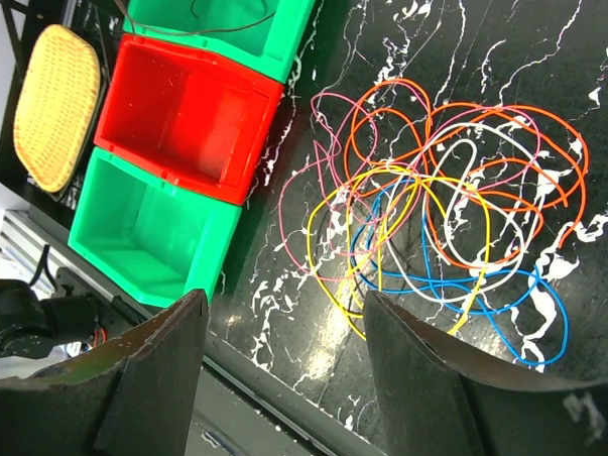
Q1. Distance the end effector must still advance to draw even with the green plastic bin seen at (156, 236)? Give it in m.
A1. 0.242

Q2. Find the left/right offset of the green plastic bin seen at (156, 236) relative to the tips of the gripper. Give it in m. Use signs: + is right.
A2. -0.161

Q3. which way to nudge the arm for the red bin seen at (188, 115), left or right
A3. left

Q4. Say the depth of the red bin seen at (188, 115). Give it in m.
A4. 0.460

